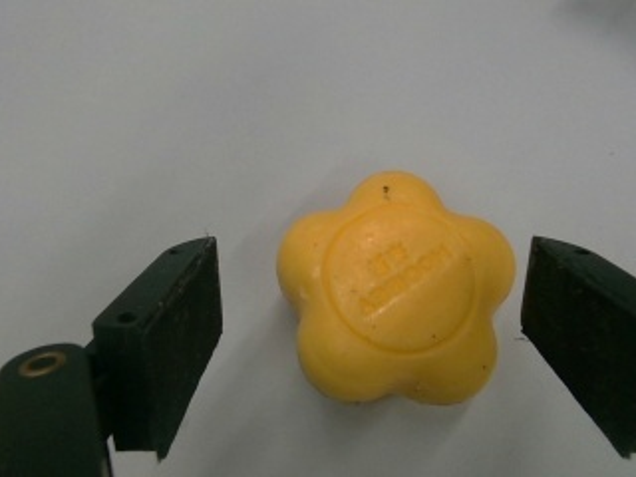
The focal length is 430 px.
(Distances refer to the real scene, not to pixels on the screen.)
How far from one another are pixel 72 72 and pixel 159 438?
0.165 meters

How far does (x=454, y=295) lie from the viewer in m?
0.105

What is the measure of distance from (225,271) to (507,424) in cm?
10.0

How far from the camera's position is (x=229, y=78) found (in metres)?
0.174

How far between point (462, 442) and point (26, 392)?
112mm

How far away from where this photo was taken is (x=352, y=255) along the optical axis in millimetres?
109

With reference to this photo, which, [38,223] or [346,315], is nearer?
[346,315]

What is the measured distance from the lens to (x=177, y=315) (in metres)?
0.076

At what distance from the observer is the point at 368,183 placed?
0.120m

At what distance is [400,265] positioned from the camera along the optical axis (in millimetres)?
108

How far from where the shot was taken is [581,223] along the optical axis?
14.8cm

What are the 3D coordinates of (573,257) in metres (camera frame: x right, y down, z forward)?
(0.051, 0.004, 0.084)

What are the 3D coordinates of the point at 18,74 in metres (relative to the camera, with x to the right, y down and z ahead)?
(-0.122, -0.067, 0.178)

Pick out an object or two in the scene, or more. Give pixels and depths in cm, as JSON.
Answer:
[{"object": "yellow flower-shaped soap", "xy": [396, 291], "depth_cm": 10.6}]

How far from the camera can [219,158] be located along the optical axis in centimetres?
16.1

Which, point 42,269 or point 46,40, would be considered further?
point 46,40

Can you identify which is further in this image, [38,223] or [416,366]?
[38,223]
